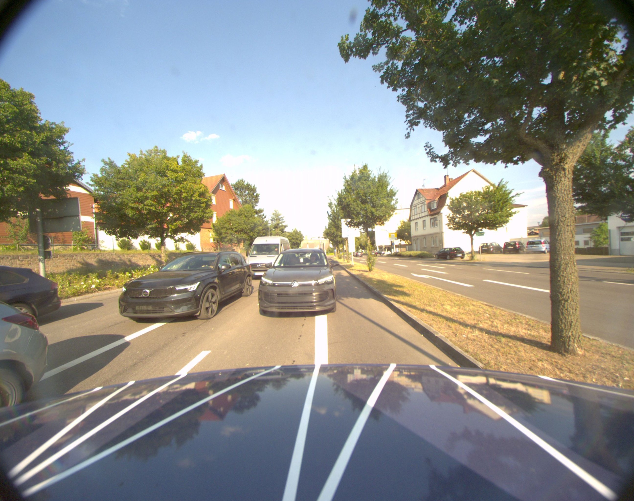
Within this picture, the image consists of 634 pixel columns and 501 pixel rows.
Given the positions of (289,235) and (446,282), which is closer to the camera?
(446,282)

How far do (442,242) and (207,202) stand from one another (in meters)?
31.5

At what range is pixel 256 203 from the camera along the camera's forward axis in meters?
44.2

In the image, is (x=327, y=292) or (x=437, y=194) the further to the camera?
(x=437, y=194)

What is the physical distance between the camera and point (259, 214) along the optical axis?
43.4m

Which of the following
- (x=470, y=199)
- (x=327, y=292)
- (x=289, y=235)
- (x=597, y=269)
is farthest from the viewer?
(x=289, y=235)

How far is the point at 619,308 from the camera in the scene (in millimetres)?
5465

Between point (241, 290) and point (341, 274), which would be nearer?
point (241, 290)

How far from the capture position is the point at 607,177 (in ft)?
36.0

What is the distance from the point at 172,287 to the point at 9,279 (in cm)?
353

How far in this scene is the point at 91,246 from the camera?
20.5 m

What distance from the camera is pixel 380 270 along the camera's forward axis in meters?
16.3

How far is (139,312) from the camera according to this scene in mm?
4431

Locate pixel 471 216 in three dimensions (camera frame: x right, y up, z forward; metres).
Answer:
(16.56, 3.97, 24.07)

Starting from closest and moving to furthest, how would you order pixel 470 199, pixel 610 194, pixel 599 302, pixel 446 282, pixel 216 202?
pixel 599 302 → pixel 446 282 → pixel 610 194 → pixel 470 199 → pixel 216 202

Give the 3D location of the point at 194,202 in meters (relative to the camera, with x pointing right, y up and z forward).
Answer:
(-8.24, 3.33, 14.84)

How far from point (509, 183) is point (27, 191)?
1198 inches

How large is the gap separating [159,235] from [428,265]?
2155 centimetres

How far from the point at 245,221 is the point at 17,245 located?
16.2 meters

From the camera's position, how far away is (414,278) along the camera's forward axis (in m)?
11.6

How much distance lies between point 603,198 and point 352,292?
47.4 ft

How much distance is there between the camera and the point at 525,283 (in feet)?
30.6

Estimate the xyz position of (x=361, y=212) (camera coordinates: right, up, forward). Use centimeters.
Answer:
(224, 209, 1164)
